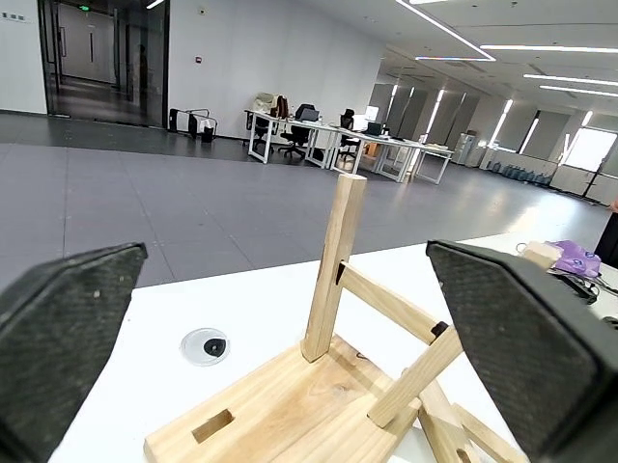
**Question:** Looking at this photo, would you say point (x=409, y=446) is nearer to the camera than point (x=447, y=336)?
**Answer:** No

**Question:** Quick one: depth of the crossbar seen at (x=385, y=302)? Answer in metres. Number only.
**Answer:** 0.27

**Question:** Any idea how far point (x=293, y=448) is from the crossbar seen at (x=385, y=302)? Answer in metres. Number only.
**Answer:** 0.14

